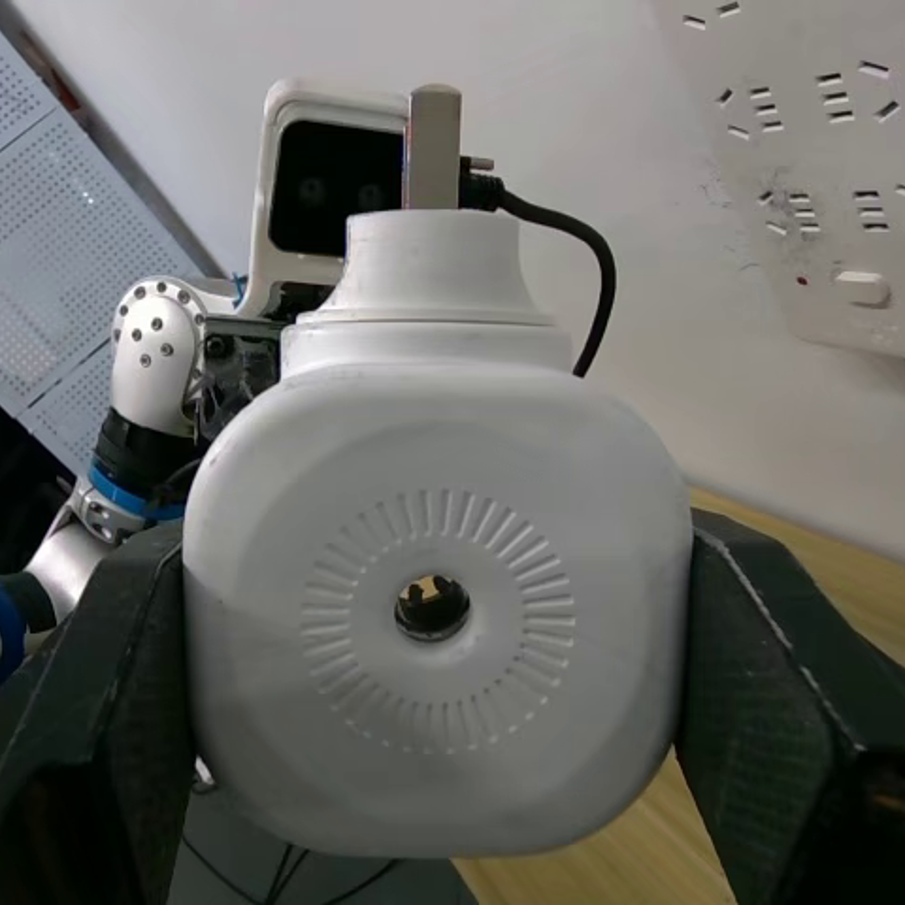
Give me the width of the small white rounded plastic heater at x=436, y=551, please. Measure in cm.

In reality, the small white rounded plastic heater at x=436, y=551 is 5.6 centimetres wide.

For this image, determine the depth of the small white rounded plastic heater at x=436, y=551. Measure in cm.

The distance between the lens and the small white rounded plastic heater at x=436, y=551 is 8.0 centimetres.

